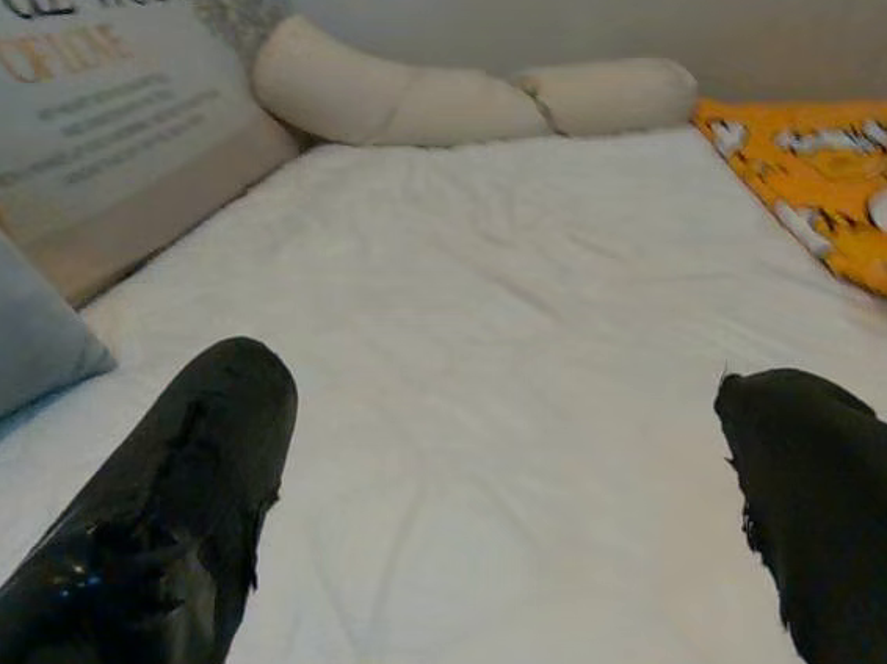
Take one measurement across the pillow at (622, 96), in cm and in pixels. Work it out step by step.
True size ≈ 25.5 cm
Edge pixels: (539, 104), (696, 89)
Size in pixels = √((696 - 539)² + (104 - 89)²) = 158 px
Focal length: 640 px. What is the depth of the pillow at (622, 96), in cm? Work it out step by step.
Distance from the camera = focal length · true size / size in pixels = 640 · 25.5 / 158 = 103.3 cm
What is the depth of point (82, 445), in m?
0.46
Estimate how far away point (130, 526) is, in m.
0.06
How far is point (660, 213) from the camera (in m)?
0.74
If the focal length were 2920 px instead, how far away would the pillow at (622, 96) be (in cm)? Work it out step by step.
Distance from the camera = focal length · true size / size in pixels = 2920 · 25.5 / 158 = 471.3 cm
